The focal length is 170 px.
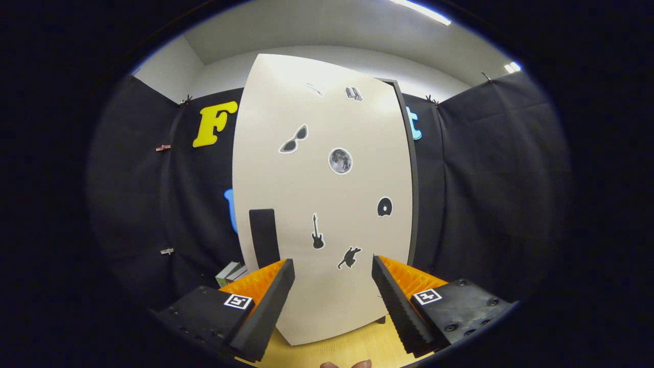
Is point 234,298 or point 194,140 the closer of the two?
point 234,298

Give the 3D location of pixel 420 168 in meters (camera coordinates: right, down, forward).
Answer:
(0.471, -0.135, 0.790)

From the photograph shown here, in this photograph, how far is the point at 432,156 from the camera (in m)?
0.79

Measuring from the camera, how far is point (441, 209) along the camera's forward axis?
0.78 m

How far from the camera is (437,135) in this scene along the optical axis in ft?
2.61

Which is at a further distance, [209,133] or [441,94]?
[441,94]

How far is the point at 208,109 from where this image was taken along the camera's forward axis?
68.7 cm

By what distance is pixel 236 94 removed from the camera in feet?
2.37

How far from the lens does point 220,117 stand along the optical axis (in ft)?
2.30

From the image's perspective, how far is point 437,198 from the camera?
78.6cm

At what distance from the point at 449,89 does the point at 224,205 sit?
1993 millimetres

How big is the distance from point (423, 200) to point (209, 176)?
1.12 metres

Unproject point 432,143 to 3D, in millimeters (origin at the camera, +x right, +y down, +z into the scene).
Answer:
(574, -305, 794)

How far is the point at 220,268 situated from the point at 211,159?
25.37 inches

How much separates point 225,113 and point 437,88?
161.8 cm

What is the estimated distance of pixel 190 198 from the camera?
65.7cm
